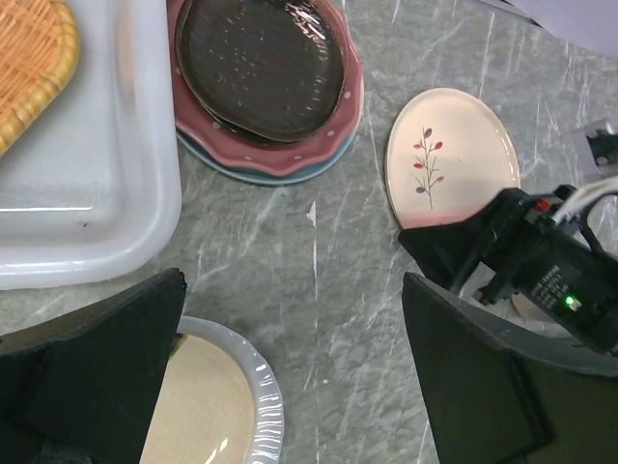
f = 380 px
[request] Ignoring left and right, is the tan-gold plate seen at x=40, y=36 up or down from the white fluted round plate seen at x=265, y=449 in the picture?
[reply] up
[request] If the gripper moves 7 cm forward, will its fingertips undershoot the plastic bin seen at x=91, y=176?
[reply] yes
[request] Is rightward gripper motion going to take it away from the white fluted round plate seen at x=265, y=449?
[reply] yes
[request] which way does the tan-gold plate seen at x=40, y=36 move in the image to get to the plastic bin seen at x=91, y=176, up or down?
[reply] down
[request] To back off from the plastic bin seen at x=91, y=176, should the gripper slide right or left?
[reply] right
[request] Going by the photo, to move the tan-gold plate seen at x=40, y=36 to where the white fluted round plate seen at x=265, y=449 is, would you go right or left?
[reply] right
